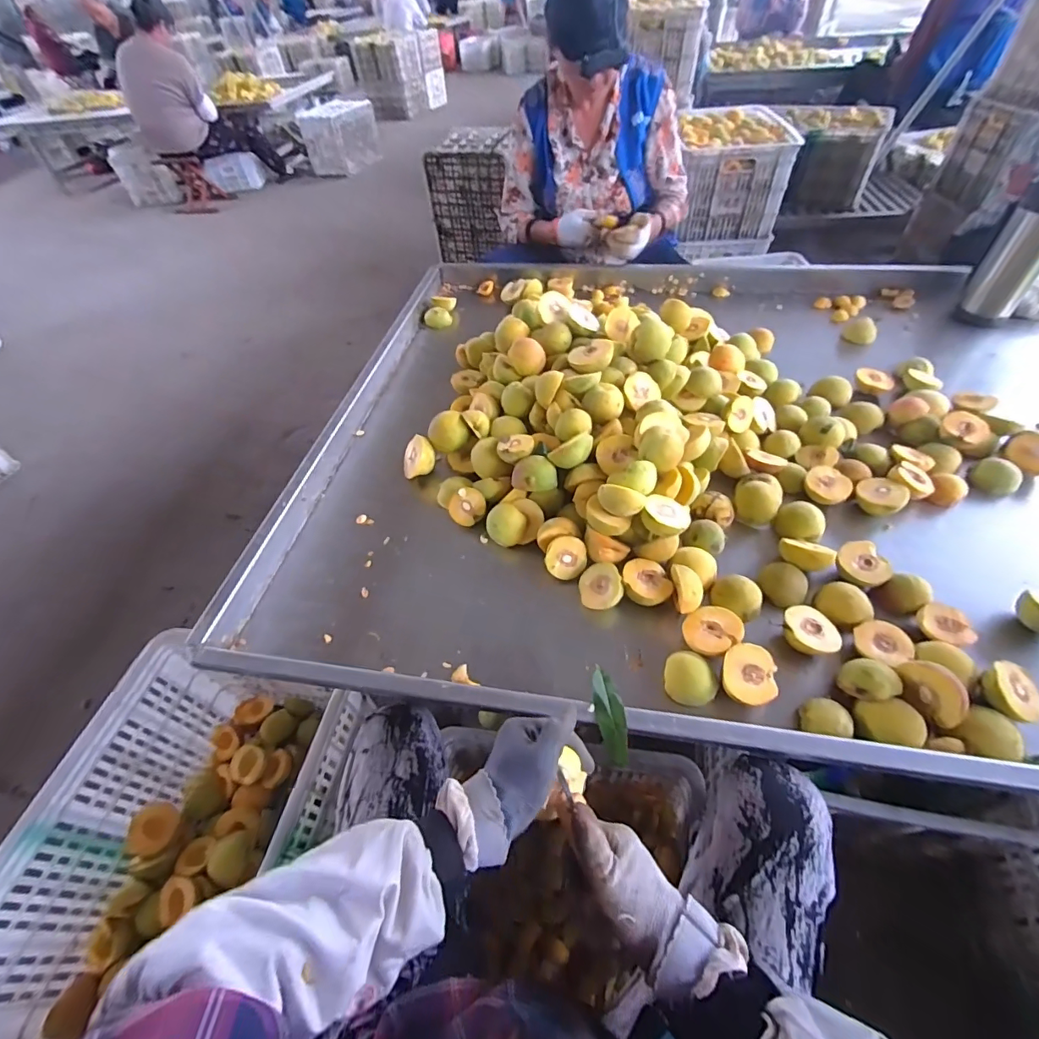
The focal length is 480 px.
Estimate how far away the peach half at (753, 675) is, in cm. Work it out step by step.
Opposite edges: (750, 643), (750, 706)
Physical size ≈ 7.2 cm
Size in the image = 706 - 643 = 63 px
Distance from the camera = focal length · physical size / size in the image = 480 · 7.2 / 63 = 54.9 cm
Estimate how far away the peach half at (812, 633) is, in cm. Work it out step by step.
Opposite edges: (783, 634), (841, 635)
Physical size ≈ 6.9 cm
Size in the image = √((841 - 783)² + (635 - 634)²) = 58 px
Distance from the camera = focal length · physical size / size in the image = 480 · 6.9 / 58 = 57.1 cm
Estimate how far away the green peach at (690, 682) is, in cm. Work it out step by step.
Opposite edges: (690, 651), (690, 708)
Physical size ≈ 6.5 cm
Size in the image = 708 - 651 = 57 px
Distance from the camera = focal length · physical size / size in the image = 480 · 6.5 / 57 = 54.7 cm
